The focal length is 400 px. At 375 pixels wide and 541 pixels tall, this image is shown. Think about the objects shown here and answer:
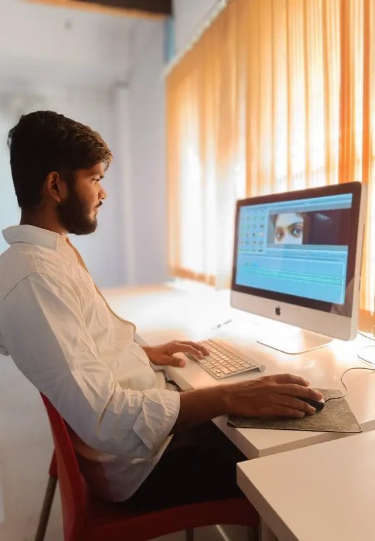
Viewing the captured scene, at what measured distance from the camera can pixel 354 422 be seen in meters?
0.72

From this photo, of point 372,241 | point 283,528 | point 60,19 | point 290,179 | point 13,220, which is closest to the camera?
point 283,528

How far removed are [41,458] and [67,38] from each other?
3.49 m

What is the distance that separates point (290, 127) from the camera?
5.45 ft

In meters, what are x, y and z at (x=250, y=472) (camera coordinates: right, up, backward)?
(0.09, -0.30, -0.59)

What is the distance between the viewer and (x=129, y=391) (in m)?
0.79

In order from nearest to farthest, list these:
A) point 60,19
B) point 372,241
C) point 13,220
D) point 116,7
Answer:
point 372,241
point 116,7
point 60,19
point 13,220

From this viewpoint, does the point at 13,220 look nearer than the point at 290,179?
No

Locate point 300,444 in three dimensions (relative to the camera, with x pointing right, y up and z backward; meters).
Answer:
(0.19, -0.30, -0.68)

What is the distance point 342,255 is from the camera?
1035 mm

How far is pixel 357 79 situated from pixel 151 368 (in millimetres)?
1115

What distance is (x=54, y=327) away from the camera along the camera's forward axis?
726 millimetres

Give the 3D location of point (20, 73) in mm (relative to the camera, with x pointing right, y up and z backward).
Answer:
(-1679, 1980, -4008)

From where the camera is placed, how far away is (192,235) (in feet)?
9.31

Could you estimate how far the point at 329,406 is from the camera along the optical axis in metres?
0.78

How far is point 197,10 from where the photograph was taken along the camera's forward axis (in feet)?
8.38

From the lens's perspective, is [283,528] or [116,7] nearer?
[283,528]

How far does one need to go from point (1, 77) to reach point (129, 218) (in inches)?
75.3

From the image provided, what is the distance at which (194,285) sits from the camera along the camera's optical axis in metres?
2.86

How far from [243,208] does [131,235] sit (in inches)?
121

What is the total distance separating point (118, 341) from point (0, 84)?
163 inches

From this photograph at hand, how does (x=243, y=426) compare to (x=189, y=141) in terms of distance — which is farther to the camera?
(x=189, y=141)

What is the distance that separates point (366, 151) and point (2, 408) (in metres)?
2.45
